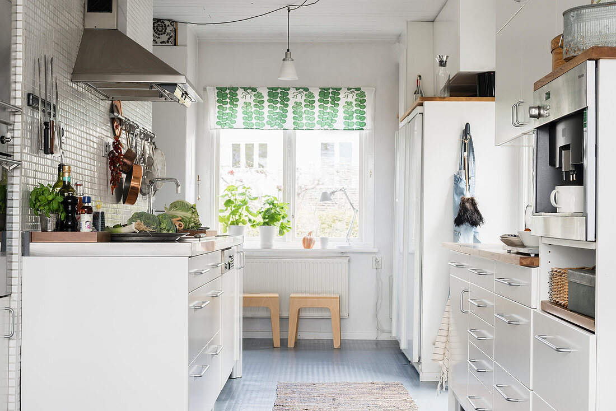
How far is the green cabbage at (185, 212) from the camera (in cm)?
301.8
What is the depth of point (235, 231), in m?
4.633
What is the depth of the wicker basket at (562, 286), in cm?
174.1
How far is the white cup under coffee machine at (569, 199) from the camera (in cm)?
154.2
